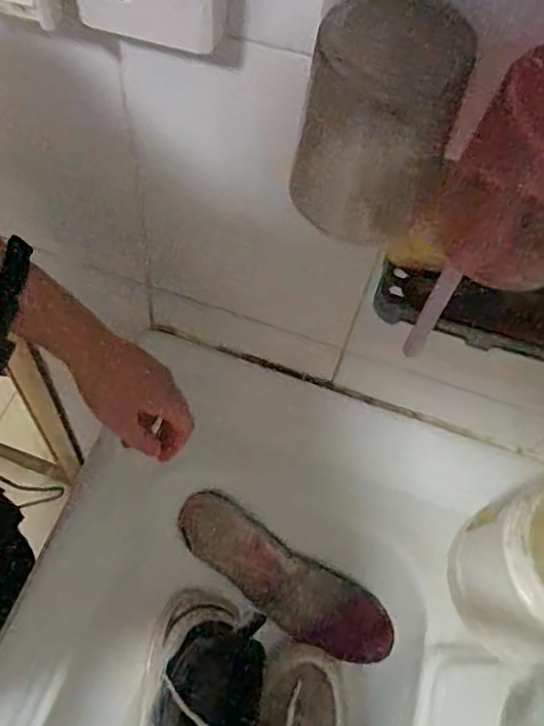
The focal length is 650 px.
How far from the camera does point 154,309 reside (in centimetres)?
64.9

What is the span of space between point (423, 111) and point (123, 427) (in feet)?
1.197

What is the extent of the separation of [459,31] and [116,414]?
15.81 inches

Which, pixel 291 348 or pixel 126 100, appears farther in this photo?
pixel 291 348

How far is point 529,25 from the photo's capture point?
0.235m

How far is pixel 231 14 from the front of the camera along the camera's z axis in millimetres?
354

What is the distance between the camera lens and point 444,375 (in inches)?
23.94

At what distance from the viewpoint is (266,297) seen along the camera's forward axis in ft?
1.939

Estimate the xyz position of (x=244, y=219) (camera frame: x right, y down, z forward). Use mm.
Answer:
(-23, -118, 513)

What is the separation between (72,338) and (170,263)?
4.59 inches

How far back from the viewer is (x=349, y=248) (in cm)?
50.3

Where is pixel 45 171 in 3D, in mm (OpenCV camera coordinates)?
(-189, -161, 519)

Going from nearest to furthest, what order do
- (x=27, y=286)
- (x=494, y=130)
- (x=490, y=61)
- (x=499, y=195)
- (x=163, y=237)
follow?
1. (x=490, y=61)
2. (x=494, y=130)
3. (x=499, y=195)
4. (x=27, y=286)
5. (x=163, y=237)

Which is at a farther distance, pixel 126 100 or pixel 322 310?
pixel 322 310

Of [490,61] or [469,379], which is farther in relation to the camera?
[469,379]

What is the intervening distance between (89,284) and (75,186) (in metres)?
0.129

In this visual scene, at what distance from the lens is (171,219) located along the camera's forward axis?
0.534m

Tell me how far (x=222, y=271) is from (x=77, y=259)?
0.146 metres

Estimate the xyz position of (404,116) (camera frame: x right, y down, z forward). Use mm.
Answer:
(61, -116, 297)

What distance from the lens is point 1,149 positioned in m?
0.507

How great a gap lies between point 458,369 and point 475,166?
0.310 meters

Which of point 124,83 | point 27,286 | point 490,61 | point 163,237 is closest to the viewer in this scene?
point 490,61

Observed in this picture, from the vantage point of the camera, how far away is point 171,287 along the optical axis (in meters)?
0.612
